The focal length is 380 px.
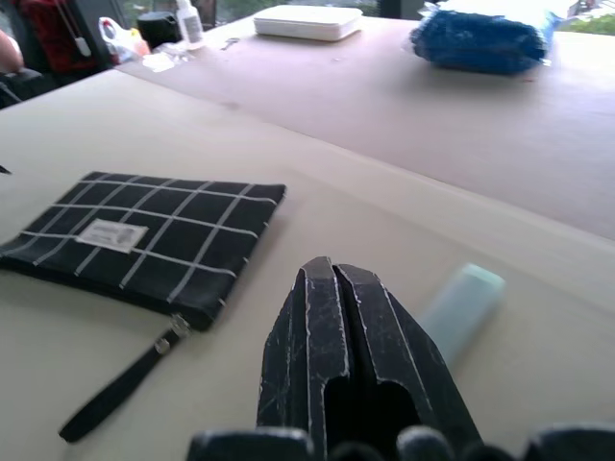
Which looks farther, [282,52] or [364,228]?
[282,52]

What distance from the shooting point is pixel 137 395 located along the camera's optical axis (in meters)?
0.179

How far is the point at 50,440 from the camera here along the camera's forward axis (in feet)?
0.555

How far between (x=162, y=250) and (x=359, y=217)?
12.6cm

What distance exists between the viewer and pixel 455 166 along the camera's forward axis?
27.6 centimetres

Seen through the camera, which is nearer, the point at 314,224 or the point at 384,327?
the point at 384,327

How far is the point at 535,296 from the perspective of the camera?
18.4 cm

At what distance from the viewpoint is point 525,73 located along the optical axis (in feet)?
1.225

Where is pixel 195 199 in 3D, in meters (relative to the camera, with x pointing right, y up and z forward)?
(-0.076, 0.022, 0.269)

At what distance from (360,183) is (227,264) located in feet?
0.375

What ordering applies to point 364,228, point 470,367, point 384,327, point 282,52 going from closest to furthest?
point 384,327 < point 470,367 < point 364,228 < point 282,52

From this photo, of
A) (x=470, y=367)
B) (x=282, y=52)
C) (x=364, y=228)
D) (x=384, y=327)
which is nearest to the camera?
(x=384, y=327)

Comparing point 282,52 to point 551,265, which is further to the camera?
point 282,52

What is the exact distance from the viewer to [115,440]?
0.165 m

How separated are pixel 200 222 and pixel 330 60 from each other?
32.0cm

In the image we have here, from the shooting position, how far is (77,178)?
0.328 m

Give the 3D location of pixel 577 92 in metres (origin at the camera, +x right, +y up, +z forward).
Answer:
(0.245, 0.122, 0.334)

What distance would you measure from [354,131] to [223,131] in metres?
0.127

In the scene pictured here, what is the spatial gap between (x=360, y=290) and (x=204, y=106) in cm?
40.3

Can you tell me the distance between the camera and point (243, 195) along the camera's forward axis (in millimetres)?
265

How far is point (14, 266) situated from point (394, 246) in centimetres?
25.2

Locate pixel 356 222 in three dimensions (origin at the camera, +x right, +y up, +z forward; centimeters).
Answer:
(3.5, 0.5, 24.3)

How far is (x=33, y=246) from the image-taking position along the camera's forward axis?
0.859ft
